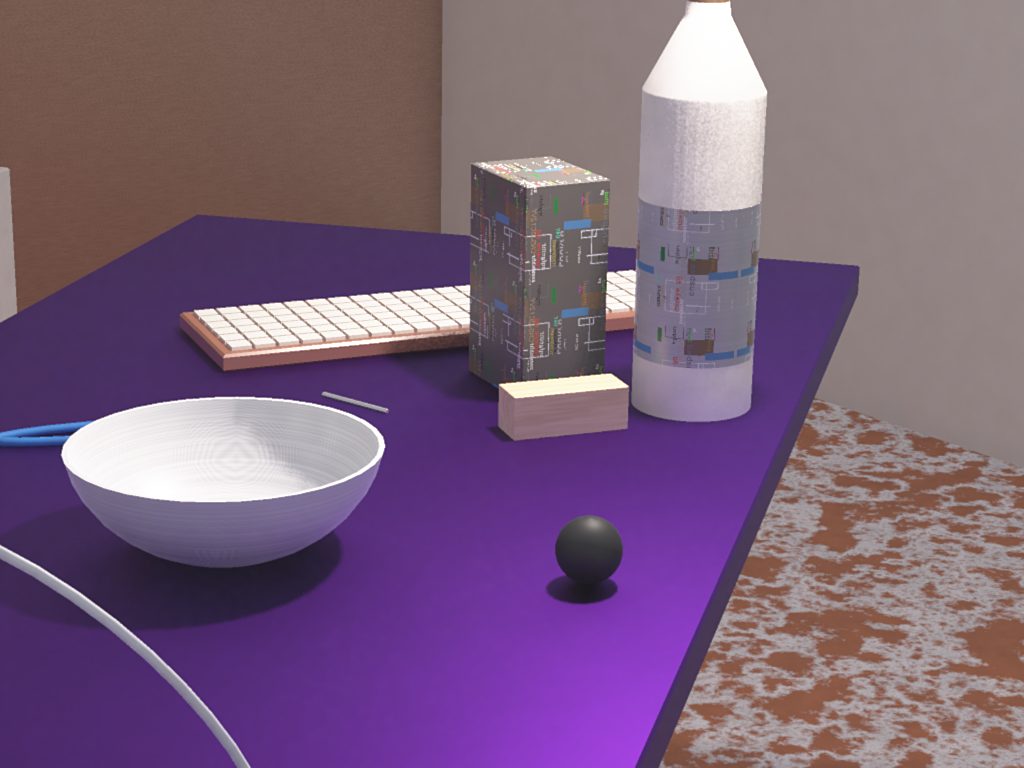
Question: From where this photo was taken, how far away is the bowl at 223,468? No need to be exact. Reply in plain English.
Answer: 137 centimetres, roughly.

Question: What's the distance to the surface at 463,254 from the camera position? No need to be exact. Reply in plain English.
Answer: Estimated at 201 centimetres.

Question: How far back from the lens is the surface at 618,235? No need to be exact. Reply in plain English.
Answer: The camera is 488 centimetres from the surface at 618,235.

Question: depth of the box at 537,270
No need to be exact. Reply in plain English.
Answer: About 155 centimetres.

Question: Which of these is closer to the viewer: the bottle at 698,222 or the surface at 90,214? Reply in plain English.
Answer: The bottle at 698,222, it seems.

